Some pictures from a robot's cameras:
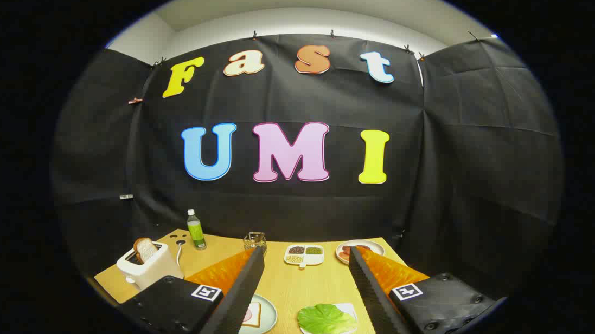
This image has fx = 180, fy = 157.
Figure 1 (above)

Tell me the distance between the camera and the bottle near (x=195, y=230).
64.3 centimeters

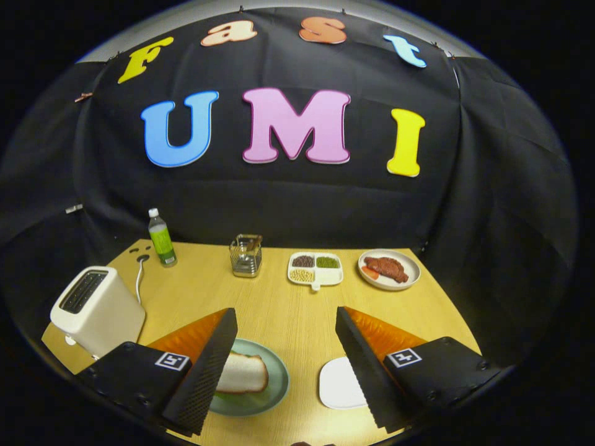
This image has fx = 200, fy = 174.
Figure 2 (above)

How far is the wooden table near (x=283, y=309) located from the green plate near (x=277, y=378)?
20.3 centimeters

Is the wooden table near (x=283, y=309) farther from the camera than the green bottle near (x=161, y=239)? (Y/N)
N

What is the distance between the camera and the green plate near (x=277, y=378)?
24.3 centimeters

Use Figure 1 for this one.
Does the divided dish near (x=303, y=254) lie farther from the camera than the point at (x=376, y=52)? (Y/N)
N

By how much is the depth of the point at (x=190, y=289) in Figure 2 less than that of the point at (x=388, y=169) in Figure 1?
36.1 centimeters

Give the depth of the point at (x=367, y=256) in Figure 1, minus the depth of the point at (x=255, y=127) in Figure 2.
-47.4 centimeters

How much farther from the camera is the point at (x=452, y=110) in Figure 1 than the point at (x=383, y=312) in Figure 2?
23.1 centimeters

